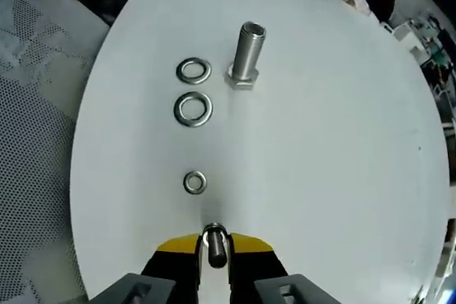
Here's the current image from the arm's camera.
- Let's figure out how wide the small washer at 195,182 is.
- 1.9 cm
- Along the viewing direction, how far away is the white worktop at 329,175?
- 14.2 cm
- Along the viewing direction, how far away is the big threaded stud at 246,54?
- 11.9 cm
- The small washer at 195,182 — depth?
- 14.3 cm
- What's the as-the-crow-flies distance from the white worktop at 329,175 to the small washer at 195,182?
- 13.2 cm
